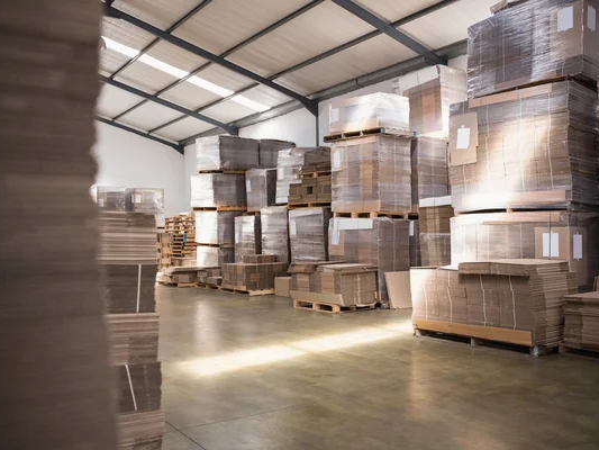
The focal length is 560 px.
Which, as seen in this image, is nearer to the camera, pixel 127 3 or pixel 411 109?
pixel 411 109

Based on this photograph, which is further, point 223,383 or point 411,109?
point 411,109

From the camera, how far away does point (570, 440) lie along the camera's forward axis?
10.6 ft

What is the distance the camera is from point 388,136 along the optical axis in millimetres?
8975

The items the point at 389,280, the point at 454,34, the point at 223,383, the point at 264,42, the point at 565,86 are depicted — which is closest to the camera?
the point at 223,383

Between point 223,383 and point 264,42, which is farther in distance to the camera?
point 264,42

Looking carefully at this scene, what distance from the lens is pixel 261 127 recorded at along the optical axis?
1814cm

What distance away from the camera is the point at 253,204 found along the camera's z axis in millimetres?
13415

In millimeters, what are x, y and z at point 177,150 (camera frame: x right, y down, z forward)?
(-5111, -3116, 23441)

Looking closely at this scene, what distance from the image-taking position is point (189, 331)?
736cm

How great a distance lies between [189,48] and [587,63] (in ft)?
34.5

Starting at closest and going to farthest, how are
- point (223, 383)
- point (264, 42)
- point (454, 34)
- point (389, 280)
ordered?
point (223, 383)
point (389, 280)
point (454, 34)
point (264, 42)

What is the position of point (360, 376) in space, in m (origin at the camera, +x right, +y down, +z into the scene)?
(0.52, 1.30, 4.84)

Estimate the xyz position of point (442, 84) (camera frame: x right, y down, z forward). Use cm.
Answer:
(239, -234, 947)

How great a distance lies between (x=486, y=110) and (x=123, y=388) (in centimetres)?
539

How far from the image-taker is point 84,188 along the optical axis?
730 mm

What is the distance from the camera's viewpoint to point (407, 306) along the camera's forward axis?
30.3 feet

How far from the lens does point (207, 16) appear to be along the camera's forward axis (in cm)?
1284

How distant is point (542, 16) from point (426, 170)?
3.68 metres

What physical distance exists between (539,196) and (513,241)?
1.88 feet

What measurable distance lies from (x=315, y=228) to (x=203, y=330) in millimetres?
3889

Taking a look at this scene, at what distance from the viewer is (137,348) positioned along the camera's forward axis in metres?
2.79

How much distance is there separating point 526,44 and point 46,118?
21.3ft
